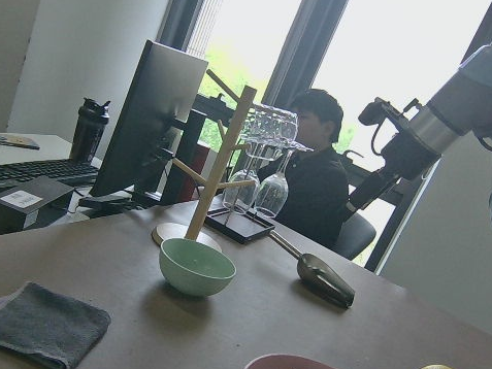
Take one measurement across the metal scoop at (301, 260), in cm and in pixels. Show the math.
Physical size ≈ 24.2 cm
Opposite edges: (269, 232), (351, 305)
Size in pixels = √((351 − 269)² + (305 − 232)²) = 110 px
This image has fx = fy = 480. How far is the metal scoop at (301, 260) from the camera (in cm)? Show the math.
Depth = focal length × physical size / size in pixels = 480 × 24.2 / 110 = 105.6 cm
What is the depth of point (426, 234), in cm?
229.4
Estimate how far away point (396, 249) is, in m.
2.365
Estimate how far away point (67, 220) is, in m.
1.112
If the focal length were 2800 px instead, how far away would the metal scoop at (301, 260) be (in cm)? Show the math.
Depth = focal length × physical size / size in pixels = 2800 × 24.2 / 110 = 616.0 cm
